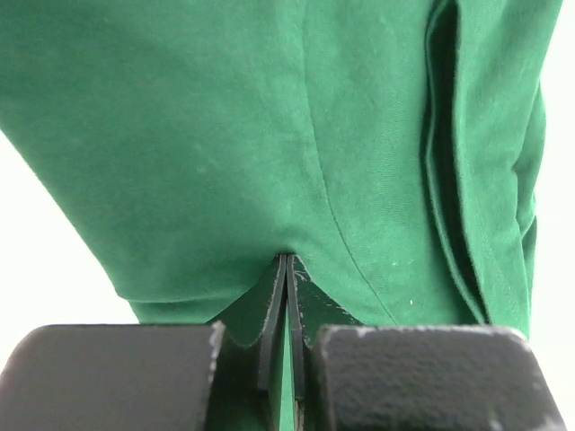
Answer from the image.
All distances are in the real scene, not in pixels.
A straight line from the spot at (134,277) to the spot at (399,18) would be 0.148 m long.
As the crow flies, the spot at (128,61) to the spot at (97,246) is 0.068 m.
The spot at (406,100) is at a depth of 0.158 m.
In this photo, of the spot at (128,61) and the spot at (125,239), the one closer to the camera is the spot at (128,61).
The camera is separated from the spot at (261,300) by 0.096 m.
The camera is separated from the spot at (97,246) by 0.136 m.
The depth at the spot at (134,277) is 0.145 m.
